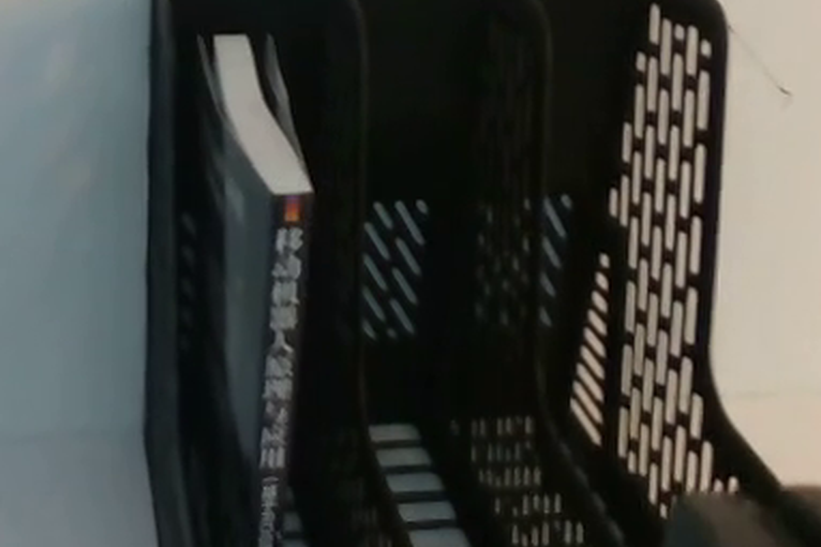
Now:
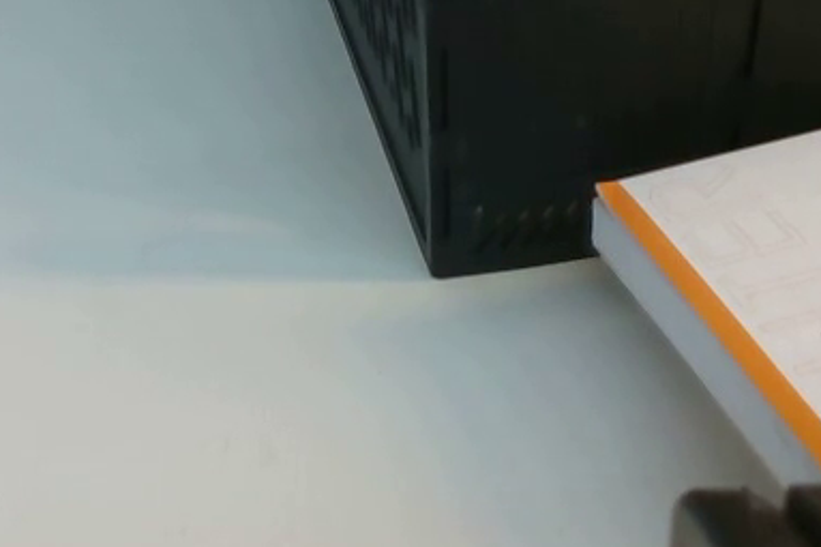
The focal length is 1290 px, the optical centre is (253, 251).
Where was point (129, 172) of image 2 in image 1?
out of view
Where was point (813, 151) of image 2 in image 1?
out of view
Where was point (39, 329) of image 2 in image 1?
out of view
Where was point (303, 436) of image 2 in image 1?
out of view
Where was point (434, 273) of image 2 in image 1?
out of view
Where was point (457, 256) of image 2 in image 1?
out of view
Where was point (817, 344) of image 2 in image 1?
out of view
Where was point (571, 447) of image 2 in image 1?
out of view
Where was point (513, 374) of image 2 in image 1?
out of view
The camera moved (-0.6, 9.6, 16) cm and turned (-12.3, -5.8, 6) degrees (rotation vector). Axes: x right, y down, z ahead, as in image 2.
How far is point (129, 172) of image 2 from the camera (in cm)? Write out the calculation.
Same point in image 1: out of view, so can't triangulate
Estimated depth ≈ 43.9 cm
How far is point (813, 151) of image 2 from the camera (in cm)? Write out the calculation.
Same point in image 1: out of view, so can't triangulate
Estimated depth ≈ 33.1 cm
